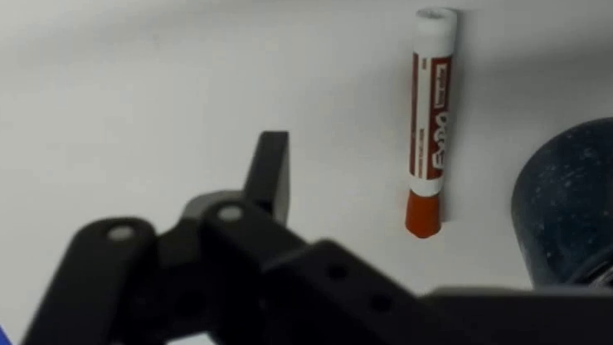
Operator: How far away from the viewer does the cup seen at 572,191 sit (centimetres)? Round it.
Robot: 26 centimetres
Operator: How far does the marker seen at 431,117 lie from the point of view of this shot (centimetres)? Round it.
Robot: 28 centimetres
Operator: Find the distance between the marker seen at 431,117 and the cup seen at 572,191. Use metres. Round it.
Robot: 0.07 metres
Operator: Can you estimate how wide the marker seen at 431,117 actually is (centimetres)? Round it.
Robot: 2 centimetres
